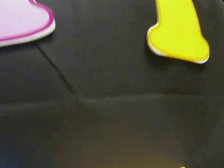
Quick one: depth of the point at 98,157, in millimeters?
249 millimeters
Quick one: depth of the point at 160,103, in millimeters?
276 millimeters
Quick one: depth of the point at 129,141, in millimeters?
265 millimeters
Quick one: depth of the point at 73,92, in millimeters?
214 millimeters
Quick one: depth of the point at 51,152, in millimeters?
215 millimeters
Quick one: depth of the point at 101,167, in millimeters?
261 millimeters
